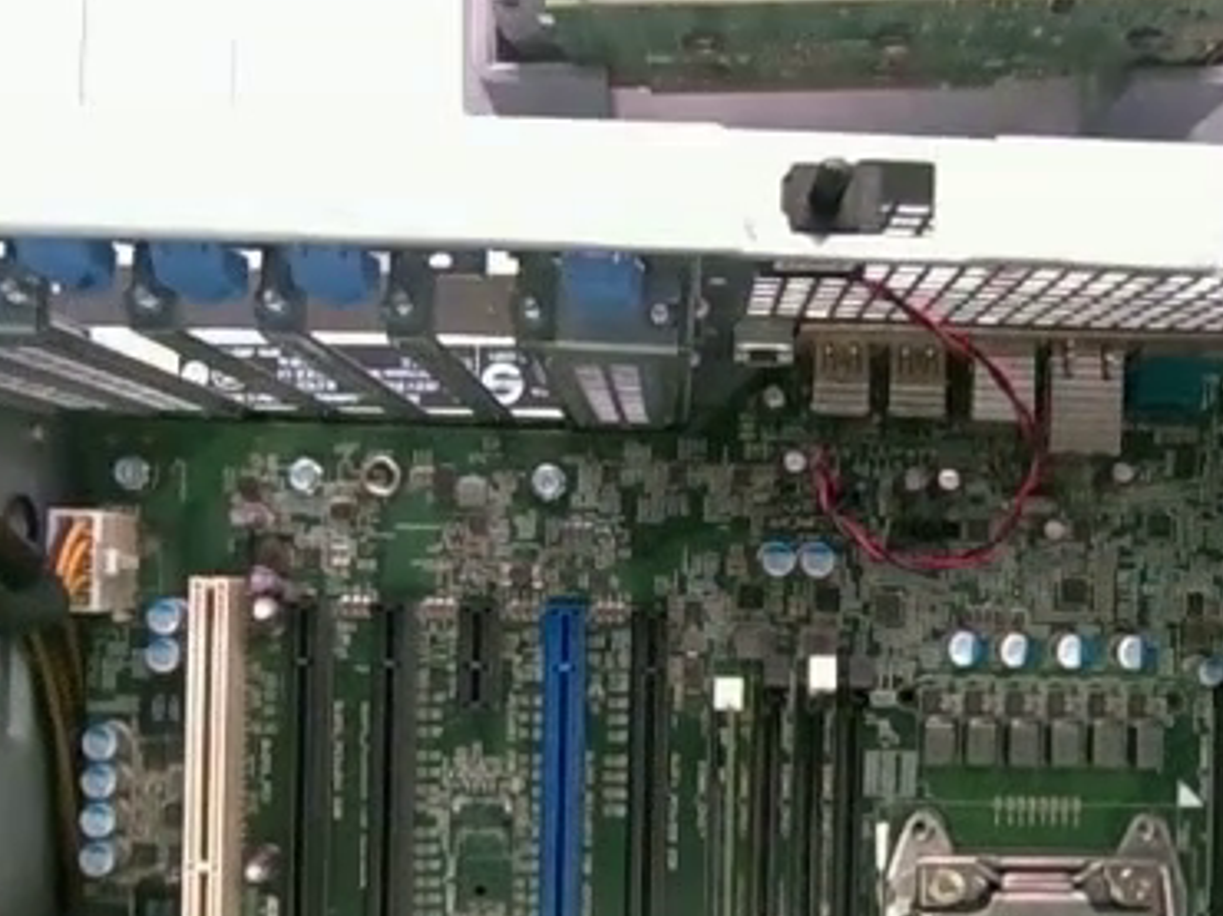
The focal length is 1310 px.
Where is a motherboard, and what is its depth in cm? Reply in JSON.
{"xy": [527, 768], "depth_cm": 32.2}
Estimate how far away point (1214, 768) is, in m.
0.328
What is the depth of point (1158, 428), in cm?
32.9
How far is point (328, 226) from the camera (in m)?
0.170
